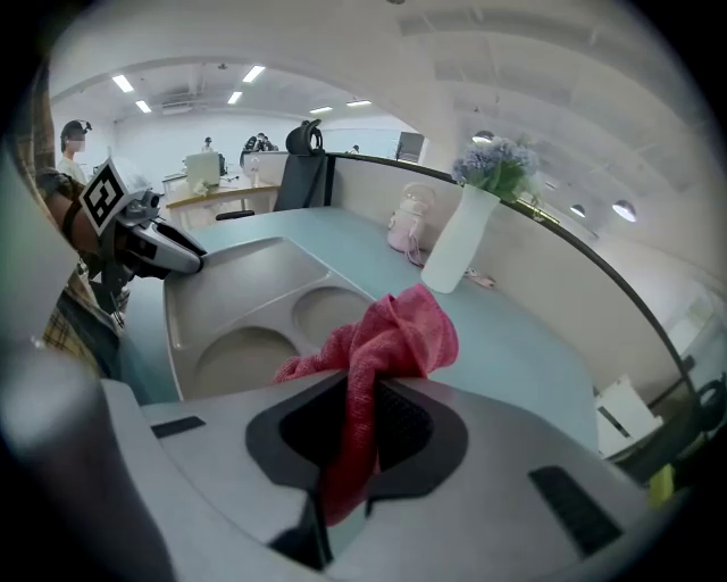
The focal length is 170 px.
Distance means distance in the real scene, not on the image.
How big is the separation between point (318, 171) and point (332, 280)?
0.634 meters

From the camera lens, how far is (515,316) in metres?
0.365

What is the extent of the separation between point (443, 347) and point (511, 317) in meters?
0.413

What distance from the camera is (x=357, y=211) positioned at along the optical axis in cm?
75.0

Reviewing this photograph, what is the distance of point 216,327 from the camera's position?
4.88 inches

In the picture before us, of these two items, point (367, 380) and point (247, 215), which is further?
point (247, 215)

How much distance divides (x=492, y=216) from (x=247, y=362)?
23.77 inches

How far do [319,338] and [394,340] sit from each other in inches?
2.86

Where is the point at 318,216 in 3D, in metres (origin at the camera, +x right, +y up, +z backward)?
(-0.181, 0.273, -0.633)

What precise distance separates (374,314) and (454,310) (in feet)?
0.965

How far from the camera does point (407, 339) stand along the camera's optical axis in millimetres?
101

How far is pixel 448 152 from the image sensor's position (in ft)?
12.746

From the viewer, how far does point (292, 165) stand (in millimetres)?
799

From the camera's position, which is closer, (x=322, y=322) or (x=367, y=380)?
(x=367, y=380)

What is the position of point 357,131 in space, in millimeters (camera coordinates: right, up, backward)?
(-209, 4475, -3934)

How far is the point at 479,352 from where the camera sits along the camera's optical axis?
261 millimetres

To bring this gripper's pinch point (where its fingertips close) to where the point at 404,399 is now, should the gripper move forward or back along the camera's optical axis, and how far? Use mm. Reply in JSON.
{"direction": "back", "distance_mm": 36}

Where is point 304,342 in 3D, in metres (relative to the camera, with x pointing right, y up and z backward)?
(-0.050, -0.048, -0.135)

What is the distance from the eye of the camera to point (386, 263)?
441 mm

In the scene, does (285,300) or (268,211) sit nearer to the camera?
(285,300)

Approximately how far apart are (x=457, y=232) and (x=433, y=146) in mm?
5439

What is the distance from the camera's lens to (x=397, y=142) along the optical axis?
388.5 cm

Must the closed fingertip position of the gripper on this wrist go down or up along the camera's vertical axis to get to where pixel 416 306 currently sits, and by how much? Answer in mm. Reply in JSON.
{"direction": "up", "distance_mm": 38}

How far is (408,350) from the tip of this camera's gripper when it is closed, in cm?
3.7

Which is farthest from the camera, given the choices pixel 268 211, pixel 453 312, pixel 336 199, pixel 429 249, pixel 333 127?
pixel 333 127

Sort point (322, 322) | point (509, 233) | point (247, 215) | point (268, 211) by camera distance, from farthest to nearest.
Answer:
point (268, 211)
point (247, 215)
point (509, 233)
point (322, 322)

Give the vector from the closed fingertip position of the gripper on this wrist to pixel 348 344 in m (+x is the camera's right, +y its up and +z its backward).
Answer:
(-0.004, 0.013, -0.006)
